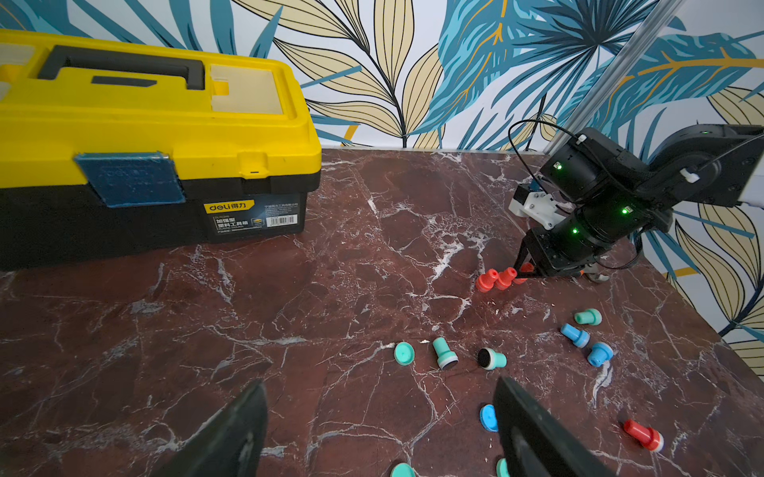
Identify whether the teal cap at (x=404, y=350) is left or right of the gripper in the image. -> right
How far ahead, along the approach direction, is the teal cap at (x=404, y=350) from the gripper fingers, in cm? Roughly is fine. -> 19
